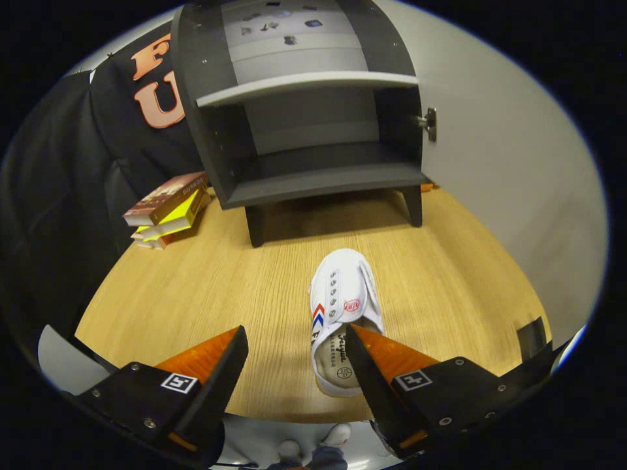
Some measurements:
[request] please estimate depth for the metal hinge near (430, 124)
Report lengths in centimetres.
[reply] roughly 23.7 cm
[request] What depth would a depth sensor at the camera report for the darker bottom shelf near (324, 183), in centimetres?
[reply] roughly 34.3 cm
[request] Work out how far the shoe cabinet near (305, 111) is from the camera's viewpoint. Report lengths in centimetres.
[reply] roughly 51.1 cm
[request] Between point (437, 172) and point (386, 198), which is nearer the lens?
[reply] point (437, 172)
